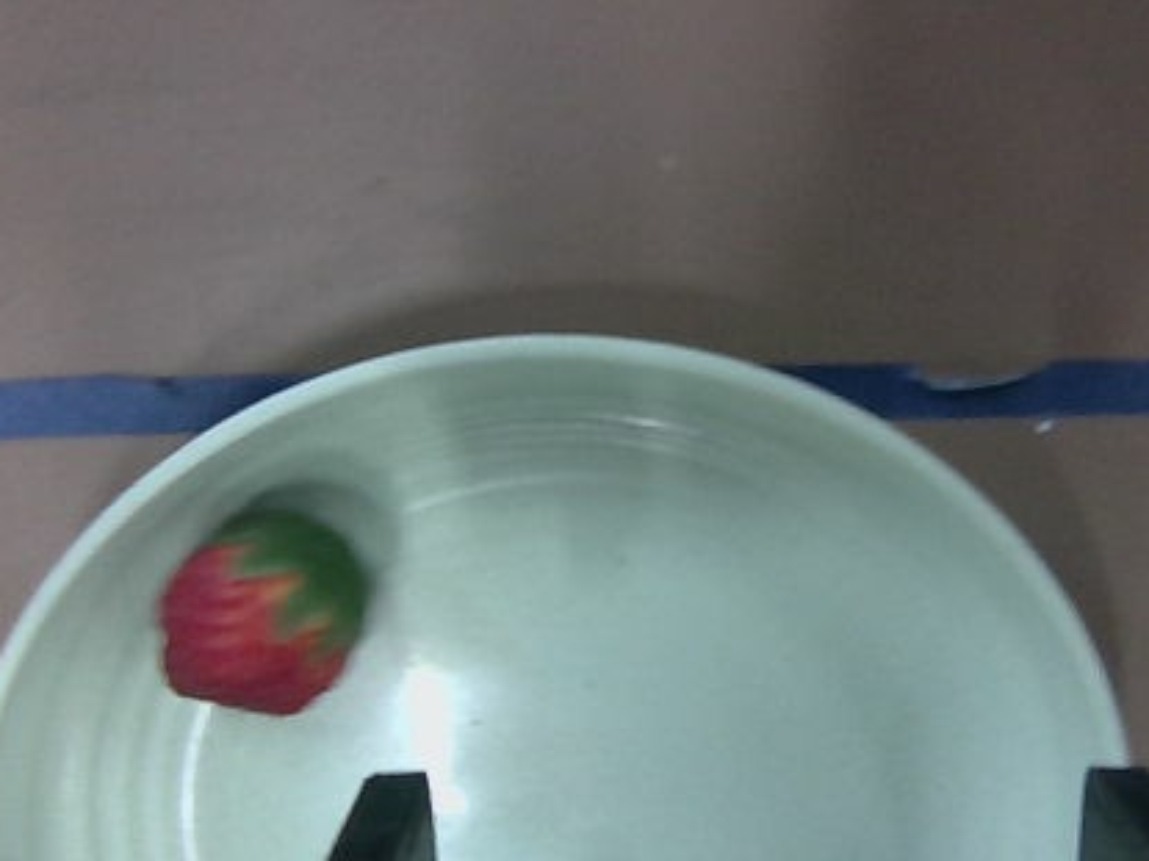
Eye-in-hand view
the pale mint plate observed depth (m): 0.231
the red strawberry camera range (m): 0.199
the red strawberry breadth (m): 0.030
